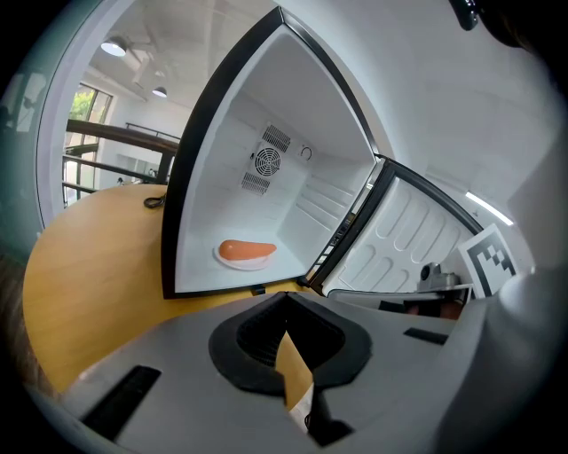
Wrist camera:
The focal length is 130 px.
1. How far away from the viewer does the point at <382, 218> sit? Reply in plain English.
Close to 310mm.
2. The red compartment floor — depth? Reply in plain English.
I can't spot any red compartment floor.
